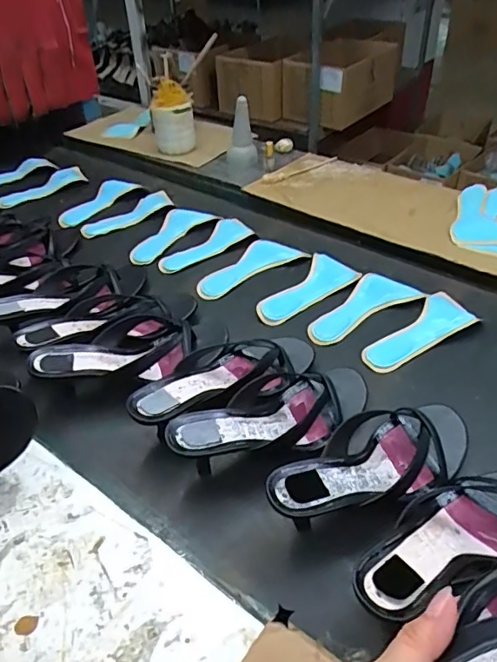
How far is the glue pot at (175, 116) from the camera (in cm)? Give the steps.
Opposite edges: (168, 77), (176, 155)
Real span ≈ 19.7 cm
Span in pixels = sqrt((176 - 168)^2 + (155 - 77)^2) = 78 px
Focal length ≈ 520 px
Depth = focal length * real span / span in pixels = 520 * 19.7 / 78 = 131.3 cm
